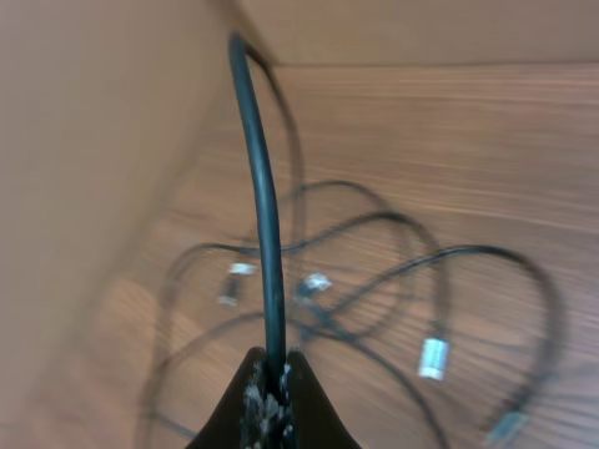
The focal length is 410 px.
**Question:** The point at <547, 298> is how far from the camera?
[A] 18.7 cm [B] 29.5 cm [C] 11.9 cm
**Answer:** B

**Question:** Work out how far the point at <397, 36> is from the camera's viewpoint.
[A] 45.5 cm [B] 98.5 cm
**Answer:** A

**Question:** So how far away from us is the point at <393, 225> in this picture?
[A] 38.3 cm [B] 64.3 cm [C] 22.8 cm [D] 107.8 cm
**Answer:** A

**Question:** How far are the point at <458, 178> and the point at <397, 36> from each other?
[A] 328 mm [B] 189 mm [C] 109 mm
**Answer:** B

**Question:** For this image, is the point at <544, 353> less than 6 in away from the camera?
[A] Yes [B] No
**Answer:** B

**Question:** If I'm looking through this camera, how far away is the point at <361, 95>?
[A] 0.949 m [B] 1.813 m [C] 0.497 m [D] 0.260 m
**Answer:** C

